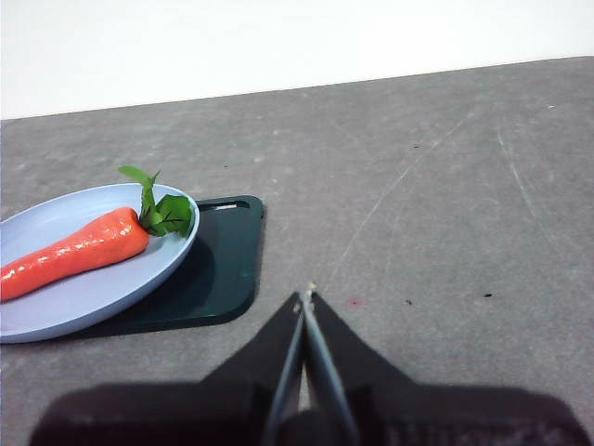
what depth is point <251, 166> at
484 mm
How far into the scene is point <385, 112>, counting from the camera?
577 mm
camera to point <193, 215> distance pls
344 mm
